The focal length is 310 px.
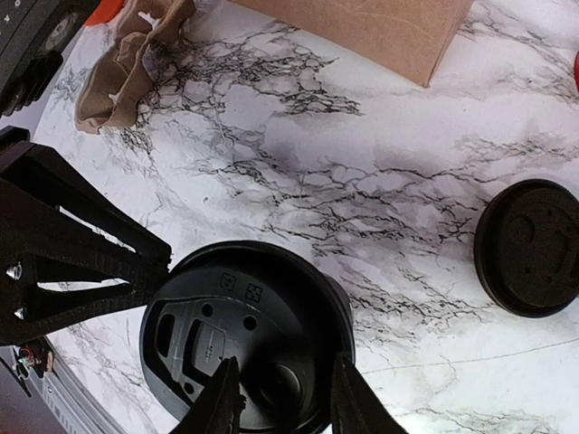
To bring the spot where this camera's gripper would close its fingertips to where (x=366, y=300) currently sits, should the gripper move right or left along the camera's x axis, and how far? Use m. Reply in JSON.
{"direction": "right", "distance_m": 0.056}

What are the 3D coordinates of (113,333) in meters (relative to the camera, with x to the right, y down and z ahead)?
(-0.178, 0.126, 0.281)

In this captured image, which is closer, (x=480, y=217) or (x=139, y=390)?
(x=480, y=217)

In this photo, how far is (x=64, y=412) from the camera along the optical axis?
309mm

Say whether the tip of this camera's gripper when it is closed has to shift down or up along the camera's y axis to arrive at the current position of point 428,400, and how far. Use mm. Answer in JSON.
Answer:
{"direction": "down", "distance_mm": 76}

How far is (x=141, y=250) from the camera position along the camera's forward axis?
129mm

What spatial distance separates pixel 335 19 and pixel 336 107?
6.9cm

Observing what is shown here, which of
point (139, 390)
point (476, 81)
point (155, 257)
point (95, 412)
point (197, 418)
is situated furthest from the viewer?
point (95, 412)

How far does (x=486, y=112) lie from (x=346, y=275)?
157 mm

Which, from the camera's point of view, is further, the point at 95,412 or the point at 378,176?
the point at 95,412

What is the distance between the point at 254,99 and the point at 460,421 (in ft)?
0.988

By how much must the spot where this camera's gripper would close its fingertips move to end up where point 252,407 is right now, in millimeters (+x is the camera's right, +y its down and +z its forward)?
(-11, 15, 1)

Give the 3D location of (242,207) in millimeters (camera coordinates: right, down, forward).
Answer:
(-31, -5, 245)

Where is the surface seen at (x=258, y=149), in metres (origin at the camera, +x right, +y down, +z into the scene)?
(-0.019, -0.052, 0.249)

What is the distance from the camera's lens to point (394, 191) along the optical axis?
204 millimetres

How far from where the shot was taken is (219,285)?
0.104m

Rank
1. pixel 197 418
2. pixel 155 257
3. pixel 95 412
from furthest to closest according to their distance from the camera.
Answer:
pixel 95 412 > pixel 155 257 > pixel 197 418

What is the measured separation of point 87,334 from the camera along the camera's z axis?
0.299 metres

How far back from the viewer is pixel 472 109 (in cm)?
19.0

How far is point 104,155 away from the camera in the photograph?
32.7 centimetres

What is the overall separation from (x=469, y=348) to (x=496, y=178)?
11.6 cm

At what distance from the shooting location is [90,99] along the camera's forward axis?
30.6cm

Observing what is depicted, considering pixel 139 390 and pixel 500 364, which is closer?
pixel 500 364

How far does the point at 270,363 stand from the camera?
9.5cm

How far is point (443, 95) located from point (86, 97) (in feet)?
1.214

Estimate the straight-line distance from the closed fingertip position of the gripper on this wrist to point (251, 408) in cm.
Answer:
2.0

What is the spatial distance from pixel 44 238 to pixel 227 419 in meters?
0.080
